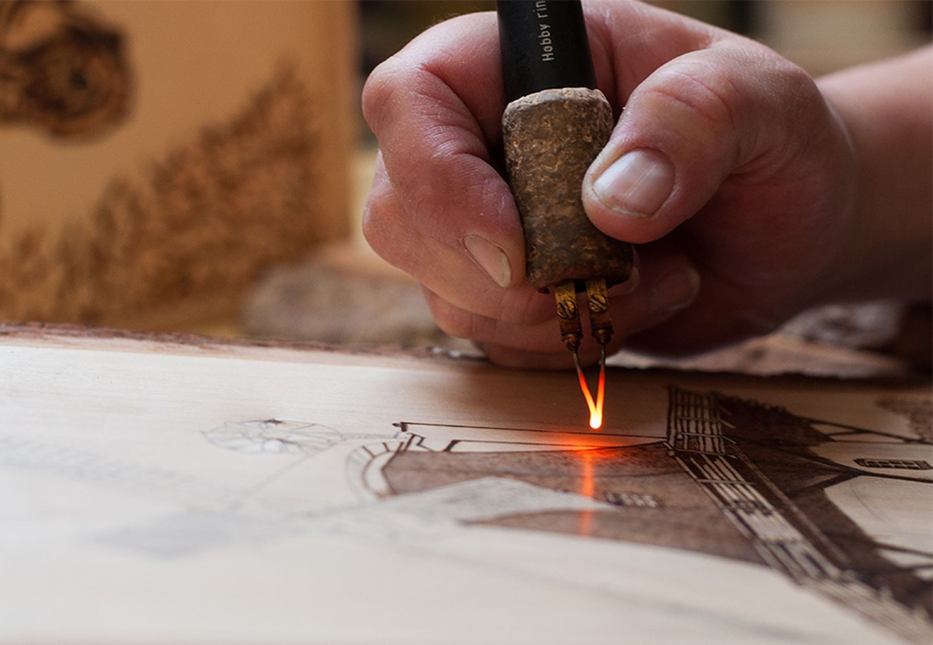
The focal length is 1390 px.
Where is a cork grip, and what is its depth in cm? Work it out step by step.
Pixel: (558, 183)
Endpoints: (547, 89), (575, 280)
Apparent size = sqrt((575 - 547)^2 + (280 - 89)^2) = 193 px
Actual size ≈ 3.7 cm
Depth = focal length * actual size / apparent size = 1390 * 3.7 / 193 = 26.6 cm
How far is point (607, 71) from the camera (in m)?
0.33
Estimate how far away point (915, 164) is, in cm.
35.7
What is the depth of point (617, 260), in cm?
26.6
